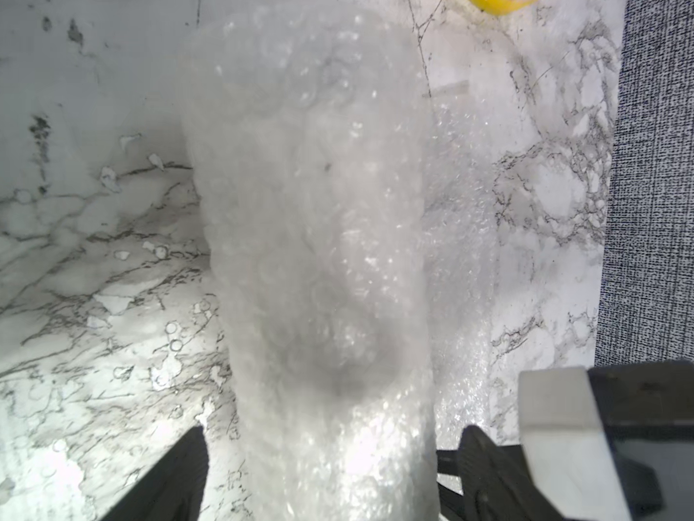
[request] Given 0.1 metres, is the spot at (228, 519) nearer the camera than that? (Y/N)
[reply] N
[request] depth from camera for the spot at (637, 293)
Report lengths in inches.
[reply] around 19.2 inches
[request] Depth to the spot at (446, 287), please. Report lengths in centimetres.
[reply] around 25.3 centimetres
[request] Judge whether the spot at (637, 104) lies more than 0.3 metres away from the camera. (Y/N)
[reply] Y
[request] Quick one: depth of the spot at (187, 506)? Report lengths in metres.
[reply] around 0.081 metres
